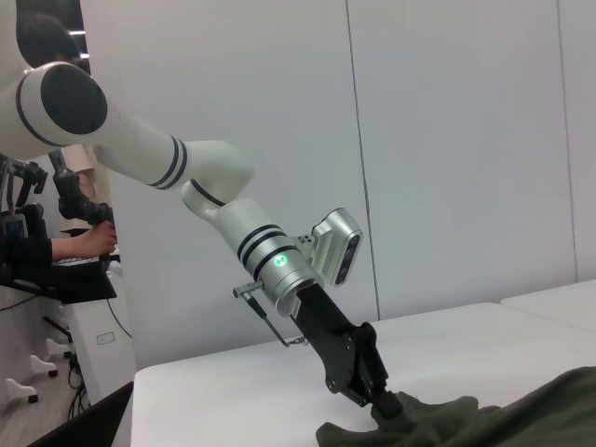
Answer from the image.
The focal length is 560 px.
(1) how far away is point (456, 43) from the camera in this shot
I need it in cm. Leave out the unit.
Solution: 93
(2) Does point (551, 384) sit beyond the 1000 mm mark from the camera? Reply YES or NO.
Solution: NO
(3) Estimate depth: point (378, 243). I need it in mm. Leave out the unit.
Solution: 923
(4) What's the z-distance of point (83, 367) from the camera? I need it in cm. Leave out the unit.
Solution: 158
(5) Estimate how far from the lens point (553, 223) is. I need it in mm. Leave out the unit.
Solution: 999
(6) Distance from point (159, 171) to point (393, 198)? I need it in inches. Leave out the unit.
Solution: 19
